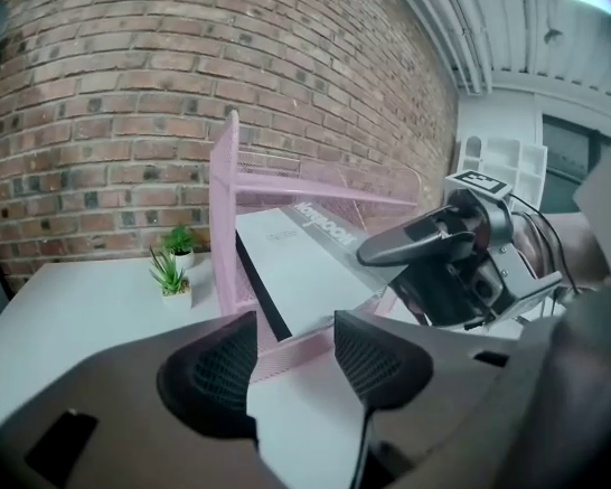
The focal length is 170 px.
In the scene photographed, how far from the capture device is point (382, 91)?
0.586m

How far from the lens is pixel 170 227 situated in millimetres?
374

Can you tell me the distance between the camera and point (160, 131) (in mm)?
266

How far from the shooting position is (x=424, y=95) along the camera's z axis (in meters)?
0.812

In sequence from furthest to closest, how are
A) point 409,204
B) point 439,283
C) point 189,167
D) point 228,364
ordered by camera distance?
point 189,167 → point 409,204 → point 439,283 → point 228,364

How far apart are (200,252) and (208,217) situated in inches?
4.11

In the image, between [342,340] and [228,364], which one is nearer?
[228,364]

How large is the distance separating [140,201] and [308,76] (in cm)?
62.3

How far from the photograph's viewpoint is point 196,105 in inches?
11.21

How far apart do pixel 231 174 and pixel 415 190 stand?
220 millimetres

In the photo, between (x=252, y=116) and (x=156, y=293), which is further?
(x=252, y=116)

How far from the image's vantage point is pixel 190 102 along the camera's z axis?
273mm

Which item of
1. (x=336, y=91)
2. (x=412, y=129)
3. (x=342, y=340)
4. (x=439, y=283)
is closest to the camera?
(x=342, y=340)

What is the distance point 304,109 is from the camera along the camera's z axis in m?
0.446

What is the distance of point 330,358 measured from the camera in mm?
240

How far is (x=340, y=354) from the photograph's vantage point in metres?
0.089

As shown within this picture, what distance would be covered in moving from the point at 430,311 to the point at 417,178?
161mm

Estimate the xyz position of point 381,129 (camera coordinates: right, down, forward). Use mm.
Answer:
(377, -552, 679)

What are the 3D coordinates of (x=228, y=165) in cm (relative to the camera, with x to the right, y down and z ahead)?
(-4.3, -4.4, 8.3)

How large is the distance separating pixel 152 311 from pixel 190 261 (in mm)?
152

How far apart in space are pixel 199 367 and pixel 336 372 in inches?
9.59

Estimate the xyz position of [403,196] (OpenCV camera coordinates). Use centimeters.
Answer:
(13.6, -6.4, 21.0)
